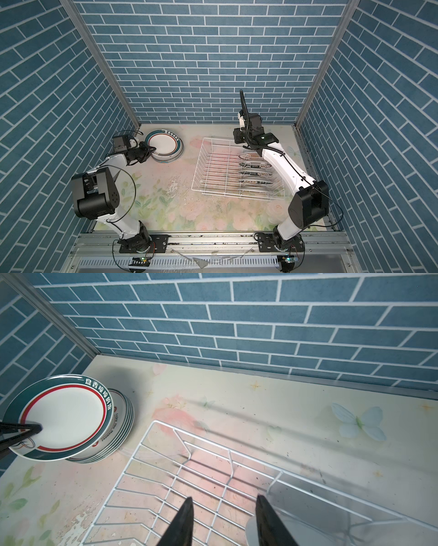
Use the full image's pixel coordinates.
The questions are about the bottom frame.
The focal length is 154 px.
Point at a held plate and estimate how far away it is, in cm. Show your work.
Pixel: (63, 417)
Edge pixels: (48, 377), (71, 456)
Span in pixels = sqrt((71 - 48)**2 + (456 - 377)**2) = 82 px
Physical span ~ 19.2 cm
Depth = focal length * physical span / span in pixels = 154 * 19.2 / 82 = 36.1 cm
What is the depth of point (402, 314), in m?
0.27
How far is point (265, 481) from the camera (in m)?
0.33
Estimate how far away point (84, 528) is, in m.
0.35
